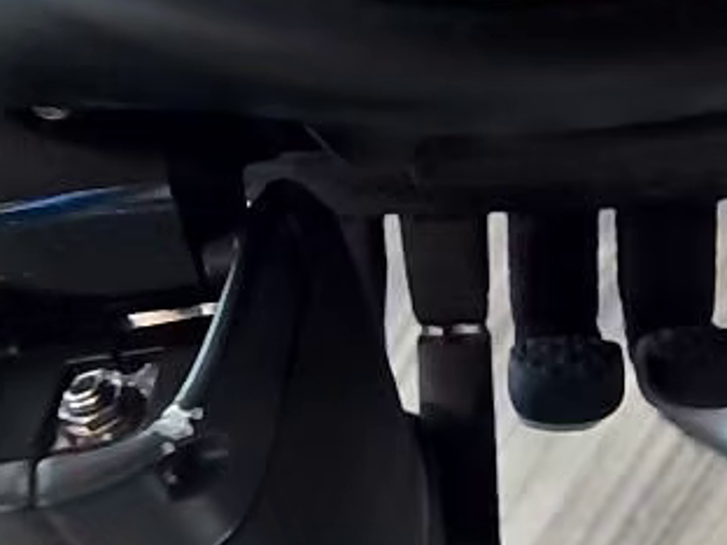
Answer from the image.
[INFO] the spot at pixel (355,322) distance to camera: 2.9 in
[INFO] the spot at pixel (439,213) to the spot at pixel (662,250) straight line: 2.2 in
[INFO] range to the spot at pixel (439,213): 4.0 in
[INFO] camera range to the spot at pixel (662,250): 5.2 in
[INFO] the spot at pixel (320,133) camera distance: 2.5 in
[INFO] Distance (the spot at pixel (371,464), the spot at pixel (355,322)): 0.6 in
[INFO] the spot at pixel (320,133)–the spot at pixel (59,348) distance: 1.1 in
[INFO] camera range to the spot at pixel (404,443): 3.3 in
